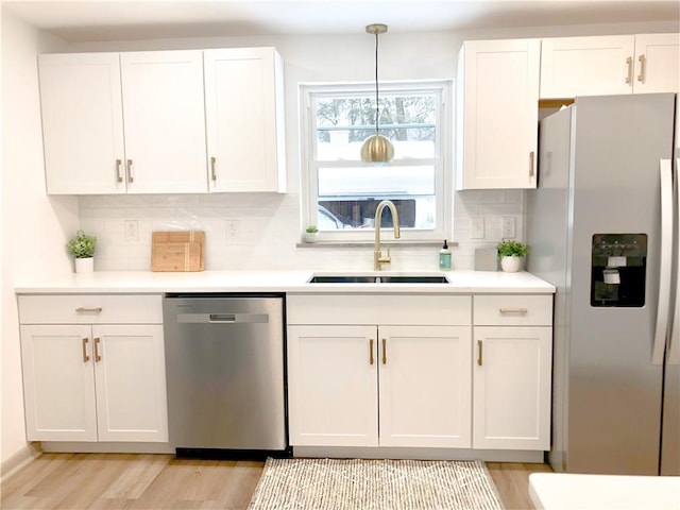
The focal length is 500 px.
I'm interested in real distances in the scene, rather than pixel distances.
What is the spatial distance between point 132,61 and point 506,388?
260 centimetres

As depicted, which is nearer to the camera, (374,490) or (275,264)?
(374,490)

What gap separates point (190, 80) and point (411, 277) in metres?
1.66

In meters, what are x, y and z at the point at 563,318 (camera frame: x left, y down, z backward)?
(-1.01, 0.29, -2.25)

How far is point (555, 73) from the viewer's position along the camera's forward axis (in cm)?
257

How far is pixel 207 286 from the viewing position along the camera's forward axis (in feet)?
8.07

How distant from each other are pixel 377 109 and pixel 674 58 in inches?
60.9

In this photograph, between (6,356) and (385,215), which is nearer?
(6,356)

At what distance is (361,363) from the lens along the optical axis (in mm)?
2465

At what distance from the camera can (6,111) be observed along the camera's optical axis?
251 centimetres

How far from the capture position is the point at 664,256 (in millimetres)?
2010

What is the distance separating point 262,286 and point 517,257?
1448 mm

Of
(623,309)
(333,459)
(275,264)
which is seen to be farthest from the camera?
(275,264)

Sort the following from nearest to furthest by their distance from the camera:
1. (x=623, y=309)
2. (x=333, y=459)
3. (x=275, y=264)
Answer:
(x=623, y=309) < (x=333, y=459) < (x=275, y=264)

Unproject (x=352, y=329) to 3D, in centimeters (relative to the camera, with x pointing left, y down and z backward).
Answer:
(-6, 37, -245)

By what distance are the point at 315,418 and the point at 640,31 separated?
2.74 metres

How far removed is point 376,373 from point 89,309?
1476 mm

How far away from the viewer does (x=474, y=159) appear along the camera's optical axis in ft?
8.71

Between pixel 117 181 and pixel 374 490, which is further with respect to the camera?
pixel 117 181

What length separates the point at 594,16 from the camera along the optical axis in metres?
2.66

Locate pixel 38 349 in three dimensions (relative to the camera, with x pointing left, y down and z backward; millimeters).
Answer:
(1551, 484, -2564)

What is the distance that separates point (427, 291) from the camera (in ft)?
7.83

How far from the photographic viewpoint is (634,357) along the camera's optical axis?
216cm
